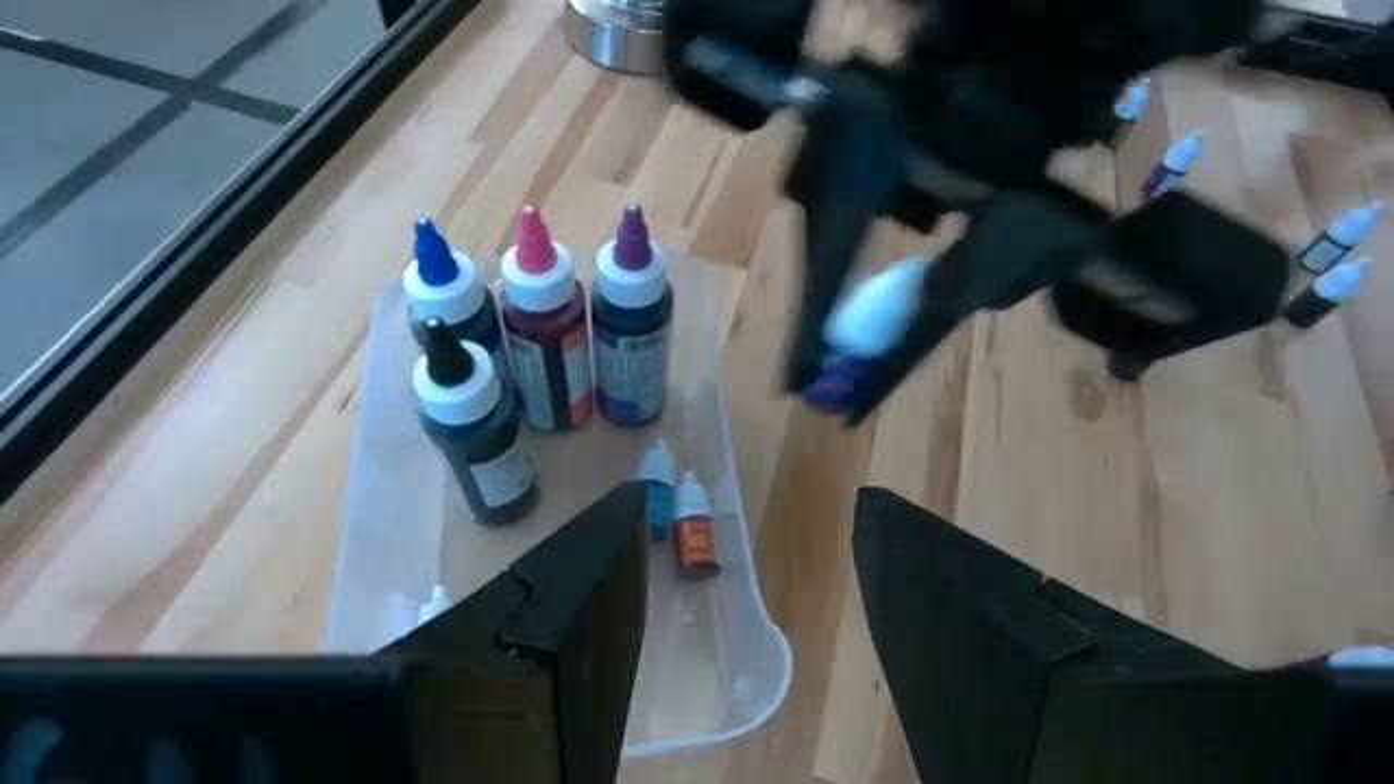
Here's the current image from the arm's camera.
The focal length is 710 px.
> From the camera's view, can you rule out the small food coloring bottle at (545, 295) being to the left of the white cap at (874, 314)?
No
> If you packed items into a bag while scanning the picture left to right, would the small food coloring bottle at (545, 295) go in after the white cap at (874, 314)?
No
